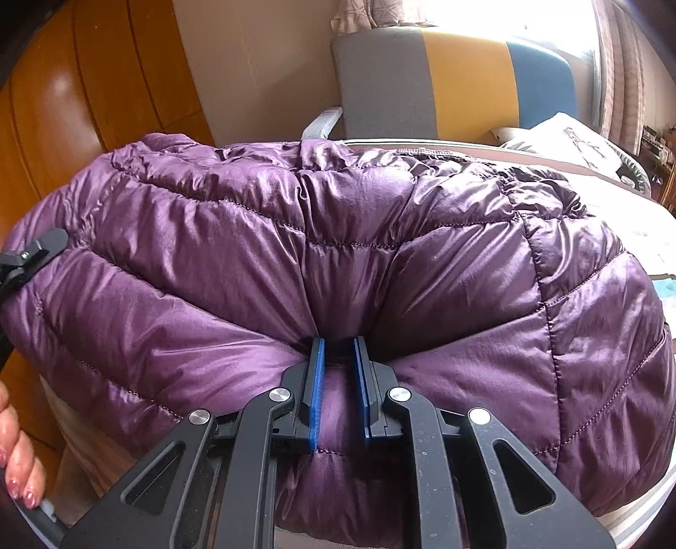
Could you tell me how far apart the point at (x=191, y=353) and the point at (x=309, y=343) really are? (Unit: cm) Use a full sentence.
The distance of the point at (x=191, y=353) from the point at (x=309, y=343) is about 5.5 cm.
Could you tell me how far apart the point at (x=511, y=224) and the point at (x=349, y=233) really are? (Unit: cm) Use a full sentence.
The distance of the point at (x=511, y=224) from the point at (x=349, y=233) is about 8.9 cm.
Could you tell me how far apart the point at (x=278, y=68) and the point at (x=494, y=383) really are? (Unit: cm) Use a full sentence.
The distance of the point at (x=278, y=68) from the point at (x=494, y=383) is about 146.3 cm.
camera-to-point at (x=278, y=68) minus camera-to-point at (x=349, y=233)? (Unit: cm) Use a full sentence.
The depth gap between the point at (x=349, y=233) and the farther point at (x=278, y=68) is 84.1 cm.
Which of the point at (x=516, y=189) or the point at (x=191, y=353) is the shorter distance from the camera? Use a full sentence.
Checking the point at (x=516, y=189) against the point at (x=191, y=353), the one with less depth is the point at (x=191, y=353).
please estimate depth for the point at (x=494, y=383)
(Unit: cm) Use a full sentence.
From the lens, the point at (x=494, y=383) is about 8.5 cm away.
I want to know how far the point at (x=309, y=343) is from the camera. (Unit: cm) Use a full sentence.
The point at (x=309, y=343) lies at roughly 11.8 cm from the camera.
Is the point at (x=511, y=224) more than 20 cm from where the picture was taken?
No
